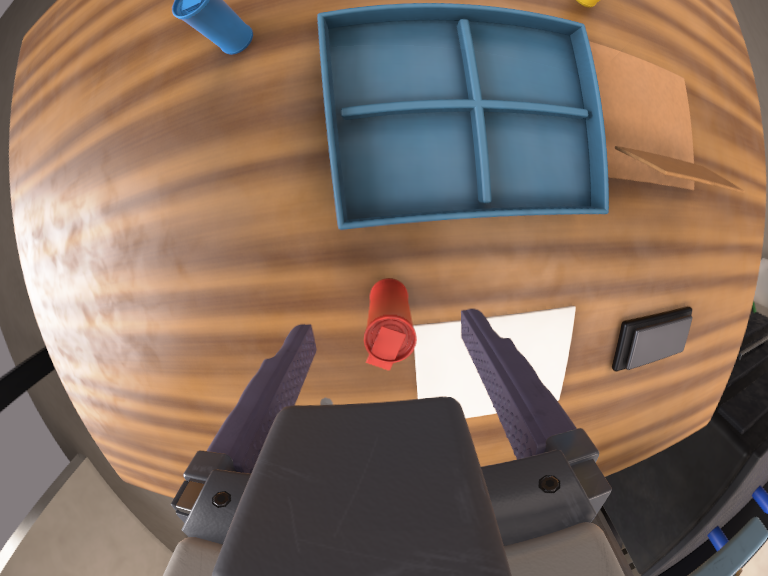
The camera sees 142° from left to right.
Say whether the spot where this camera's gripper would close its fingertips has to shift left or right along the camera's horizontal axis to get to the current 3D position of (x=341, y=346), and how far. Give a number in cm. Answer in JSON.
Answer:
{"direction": "left", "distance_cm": 3.5}

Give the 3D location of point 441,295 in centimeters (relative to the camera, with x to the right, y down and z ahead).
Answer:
(4.2, 0.6, 22.5)

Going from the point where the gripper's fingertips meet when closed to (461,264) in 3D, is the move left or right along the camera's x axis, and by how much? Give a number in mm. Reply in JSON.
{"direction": "right", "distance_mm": 54}

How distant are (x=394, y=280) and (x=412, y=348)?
69 millimetres

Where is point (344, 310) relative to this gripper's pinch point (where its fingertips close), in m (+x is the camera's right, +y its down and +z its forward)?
(-0.031, -0.007, 0.062)

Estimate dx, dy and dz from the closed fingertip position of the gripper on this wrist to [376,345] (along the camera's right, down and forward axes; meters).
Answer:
(-0.006, 0.007, -0.005)

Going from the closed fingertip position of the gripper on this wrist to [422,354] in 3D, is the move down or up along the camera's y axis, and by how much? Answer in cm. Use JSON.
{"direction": "down", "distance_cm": 2.8}

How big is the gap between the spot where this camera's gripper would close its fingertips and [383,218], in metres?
0.063

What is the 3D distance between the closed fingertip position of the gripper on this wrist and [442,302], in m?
0.074

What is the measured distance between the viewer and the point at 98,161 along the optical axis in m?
0.186

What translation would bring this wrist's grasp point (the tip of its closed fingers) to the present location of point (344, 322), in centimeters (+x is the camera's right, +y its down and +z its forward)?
(-3.2, 0.3, 6.5)

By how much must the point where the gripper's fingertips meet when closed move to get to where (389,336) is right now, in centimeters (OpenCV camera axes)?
(0.1, 0.2, -0.7)

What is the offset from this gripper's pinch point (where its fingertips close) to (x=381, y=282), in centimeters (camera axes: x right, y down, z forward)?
(-0.3, -2.7, 5.0)

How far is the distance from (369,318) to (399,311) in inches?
0.70

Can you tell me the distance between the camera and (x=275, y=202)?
8.05 inches

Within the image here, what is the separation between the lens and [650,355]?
22.5 cm

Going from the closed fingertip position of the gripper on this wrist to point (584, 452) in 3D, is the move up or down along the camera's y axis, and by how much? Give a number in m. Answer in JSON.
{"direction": "down", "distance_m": 0.018}

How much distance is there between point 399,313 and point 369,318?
19 mm

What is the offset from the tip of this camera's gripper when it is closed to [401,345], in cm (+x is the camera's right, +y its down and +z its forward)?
(0.8, 0.7, -0.5)

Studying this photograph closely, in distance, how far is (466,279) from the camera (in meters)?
0.221
